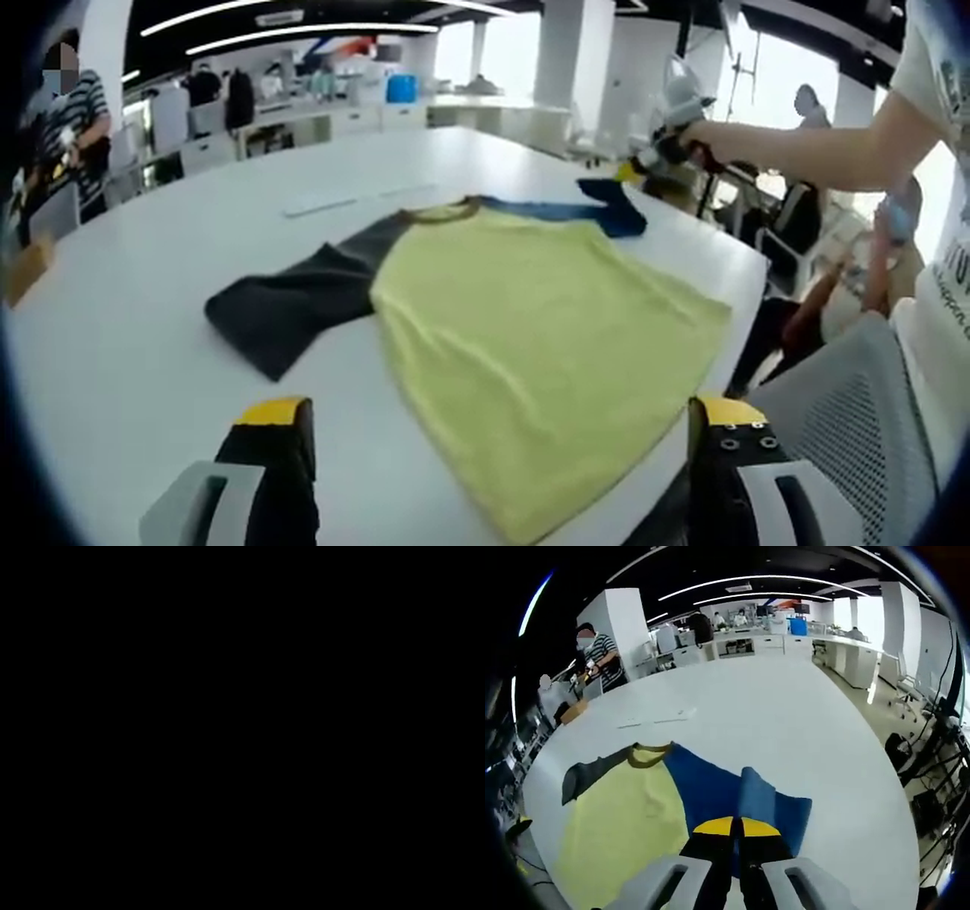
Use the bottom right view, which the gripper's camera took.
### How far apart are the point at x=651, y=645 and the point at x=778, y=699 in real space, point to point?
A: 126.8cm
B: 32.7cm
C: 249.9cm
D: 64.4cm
C: 249.9cm

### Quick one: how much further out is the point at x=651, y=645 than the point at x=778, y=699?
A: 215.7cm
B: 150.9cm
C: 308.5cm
B: 150.9cm

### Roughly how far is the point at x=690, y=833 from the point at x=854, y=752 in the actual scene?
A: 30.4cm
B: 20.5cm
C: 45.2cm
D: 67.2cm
A: 30.4cm

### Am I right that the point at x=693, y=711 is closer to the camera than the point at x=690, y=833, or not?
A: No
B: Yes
A: No

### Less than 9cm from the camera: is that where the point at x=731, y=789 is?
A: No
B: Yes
A: No

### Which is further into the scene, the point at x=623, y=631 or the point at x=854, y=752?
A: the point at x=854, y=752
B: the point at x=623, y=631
B: the point at x=623, y=631

